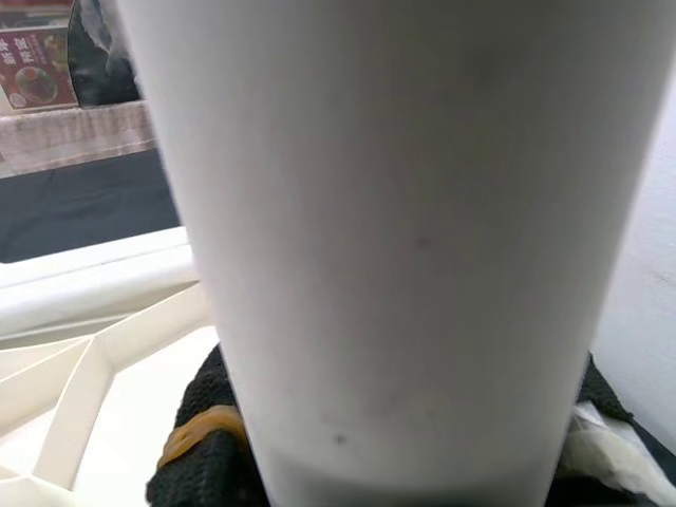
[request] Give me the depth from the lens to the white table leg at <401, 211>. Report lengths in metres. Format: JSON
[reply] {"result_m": 0.043}
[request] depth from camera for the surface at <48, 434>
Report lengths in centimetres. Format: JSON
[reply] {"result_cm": 21.0}
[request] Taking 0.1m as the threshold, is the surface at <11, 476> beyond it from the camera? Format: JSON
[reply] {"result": true}
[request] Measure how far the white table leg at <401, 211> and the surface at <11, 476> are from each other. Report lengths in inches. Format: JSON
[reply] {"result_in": 9.8}
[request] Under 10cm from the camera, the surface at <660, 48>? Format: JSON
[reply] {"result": true}
